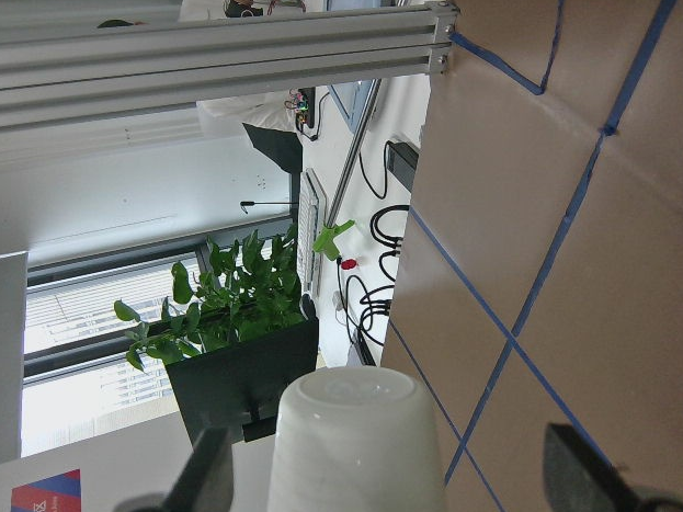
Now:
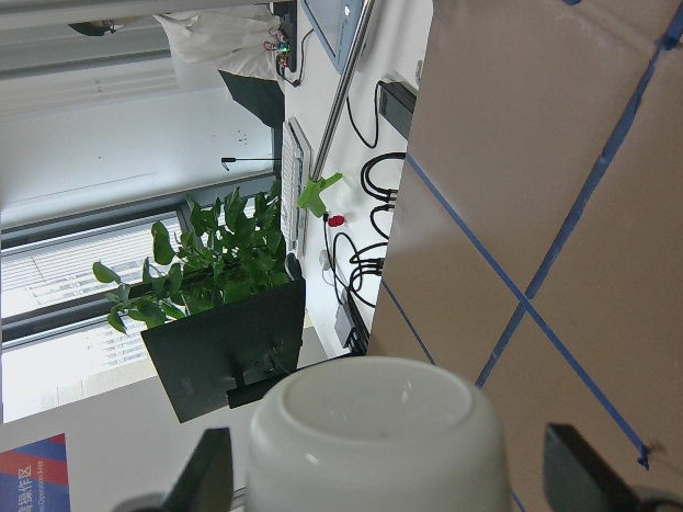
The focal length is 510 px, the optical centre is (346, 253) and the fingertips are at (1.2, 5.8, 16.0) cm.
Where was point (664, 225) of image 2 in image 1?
[616, 274]
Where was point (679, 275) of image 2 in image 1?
[630, 317]
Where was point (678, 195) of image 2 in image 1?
[624, 250]
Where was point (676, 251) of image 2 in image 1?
[627, 296]
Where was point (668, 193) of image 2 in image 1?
[616, 248]
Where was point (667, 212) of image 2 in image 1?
[617, 263]
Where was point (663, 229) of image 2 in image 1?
[615, 278]
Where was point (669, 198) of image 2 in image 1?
[618, 253]
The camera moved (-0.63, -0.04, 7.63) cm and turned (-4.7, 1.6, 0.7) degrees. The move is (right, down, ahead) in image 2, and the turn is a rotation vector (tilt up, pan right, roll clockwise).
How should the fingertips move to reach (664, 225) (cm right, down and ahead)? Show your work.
Match in image 1: (616, 274)
Lens distortion: small
Corrected for the turn = (616, 274) rotated by (4.7, -1.6, -0.7) degrees = (598, 229)
Shift in x = 598 - 664 = -66 px
Pixels from centre = 598 - 346 = 252 px
Depth = (focal length * move right - pixels from centre * move ahead) / shift = (510 * (-0.63) - 252 * 7.63) / (-66) = (-321.3 - 1922.76) / (-66) = -2244.06 / (-66) = 34.0 cm
Right of the camera = (x - centre x) * depth / focal length = (664 - 346) * 34.0 / 510 = 21.2 cm
Down from the camera = (y - centre y) * depth / focal length = (225 - 253) * 34.0 / 510 = -1.9 cm
Offset = (right, down, depth) - fingertips = (21.2, -1.9, 34.0) - (1.2, 5.8, 16.0) = (20.0, -7.7, 18.0) cm
Would the fingertips close on that exact spot? no
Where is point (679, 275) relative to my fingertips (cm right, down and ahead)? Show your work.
Match in image 1: (630, 317)
Lens distortion: small
Corrected for the turn = (630, 317) rotated by (4.7, -1.6, -0.7) degrees = (610, 271)
Shift in x = 610 - 679 = -69 px
Pixels from centre = 610 - 346 = 264 px
Depth = (focal length * move right - pixels from centre * move ahead) / shift = (510 * (-0.63) - 264 * 7.63) / (-69) = (-321.3 - 2014.32) / (-69) = -2335.62 / (-69) = 33.8 cm
Right of the camera = (x - centre x) * depth / focal length = (679 - 346) * 33.8 / 510 = 22.1 cm
Down from the camera = (y - centre y) * depth / focal length = (275 - 253) * 33.8 / 510 = 1.5 cm
Offset = (right, down, depth) - fingertips = (22.1, 1.5, 33.8) - (1.2, 5.8, 16.0) = (20.9, -4.3, 17.8) cm
Would the fingertips close on that exact spot? no
